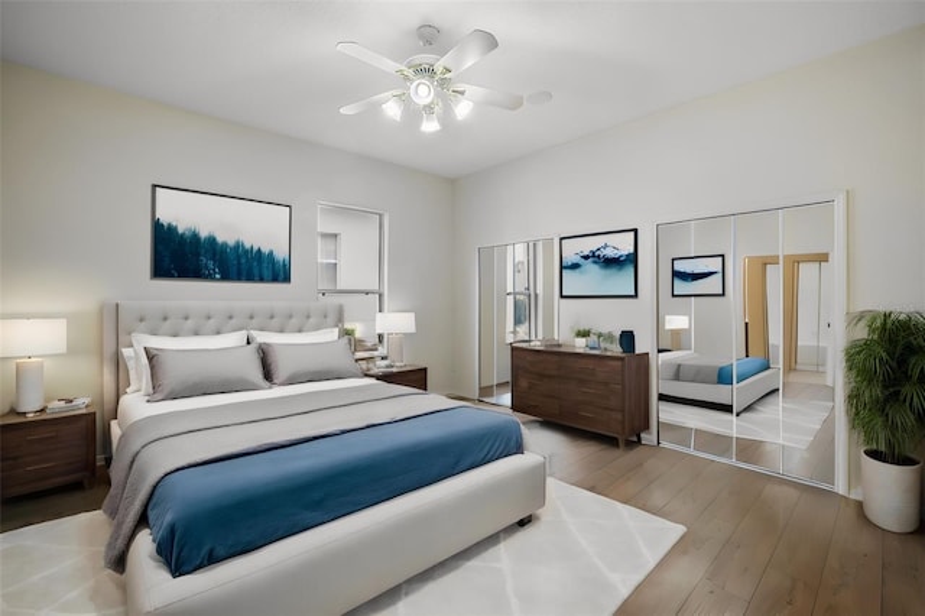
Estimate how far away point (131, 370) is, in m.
3.21
